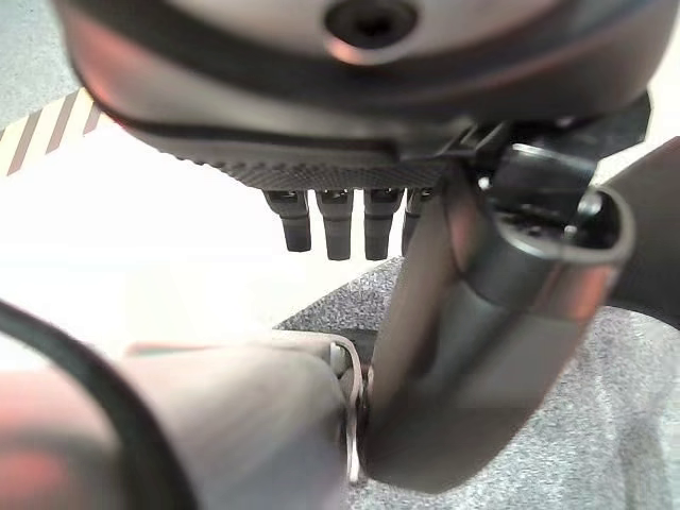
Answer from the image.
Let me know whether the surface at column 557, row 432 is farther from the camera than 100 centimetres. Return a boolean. False
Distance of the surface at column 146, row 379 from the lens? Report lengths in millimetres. It's about 53 millimetres away.
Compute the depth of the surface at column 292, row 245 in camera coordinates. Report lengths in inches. Looks like 7.2 inches.
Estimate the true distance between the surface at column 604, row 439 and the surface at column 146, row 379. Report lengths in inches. ~26.6 inches
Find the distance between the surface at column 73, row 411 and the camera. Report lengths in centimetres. 4.5 centimetres.
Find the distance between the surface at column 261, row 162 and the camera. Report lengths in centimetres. That's 7.2 centimetres.
